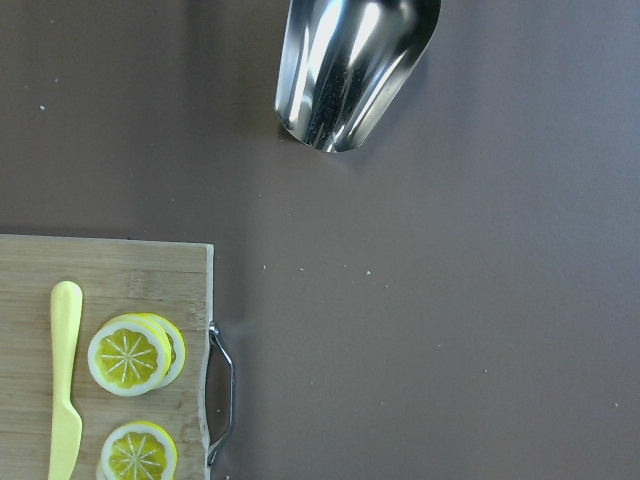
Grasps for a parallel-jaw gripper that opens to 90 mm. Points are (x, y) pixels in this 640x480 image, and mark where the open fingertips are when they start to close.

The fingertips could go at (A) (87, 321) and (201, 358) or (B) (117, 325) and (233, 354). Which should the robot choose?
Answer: A

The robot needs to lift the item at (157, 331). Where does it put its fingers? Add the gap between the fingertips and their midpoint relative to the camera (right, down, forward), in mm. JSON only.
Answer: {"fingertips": [[103, 307], [179, 392]], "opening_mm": 85, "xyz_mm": [-134, 84, 347]}

